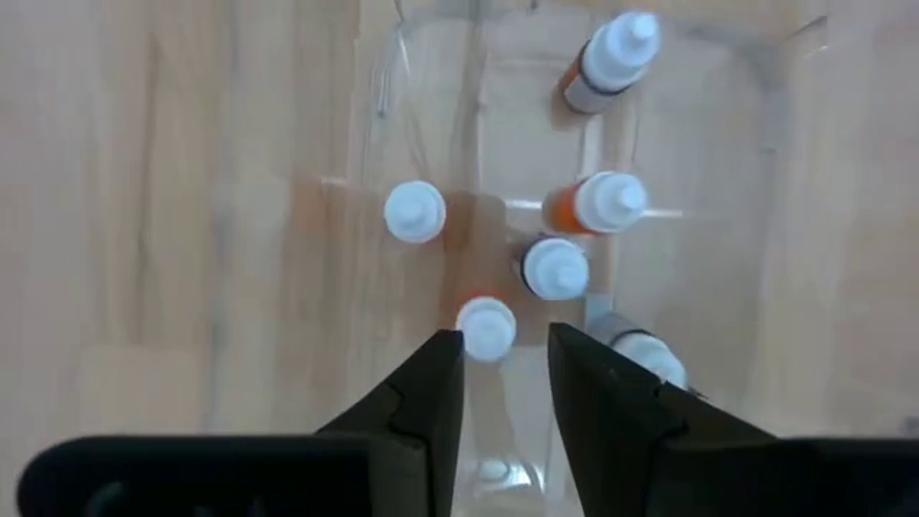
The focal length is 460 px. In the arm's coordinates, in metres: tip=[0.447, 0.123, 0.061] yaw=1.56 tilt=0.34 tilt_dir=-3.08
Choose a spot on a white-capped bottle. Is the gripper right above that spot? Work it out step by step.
White-capped bottle: pixel (608, 69)
Where the gripper would land: (501, 327)
Offset right in the image ≈ 0.029 m
Offset up in the image ≈ 0.070 m
Image right, in the arm's axes = (cos(yaw), sin(yaw)) = (cos(1.56), sin(1.56)) = (0.011, 1.000)
Image up, in the arm's axes = (-sin(yaw), cos(yaw)) = (-1.000, 0.011)
Move = offset right × image right + offset up × image up = 0.029 × (0.011, 1.000) + 0.070 × (-1.000, 0.011) = (-0.070, 0.030) m
New position = tip + move = (0.447, 0.123) + (-0.070, 0.030) = (0.377, 0.153) m
Distance to move = √((-0.070)² + 0.030²) = 0.076 m
Lined up (within 0.02 m)? 0.076 ≥ 0.02, so no
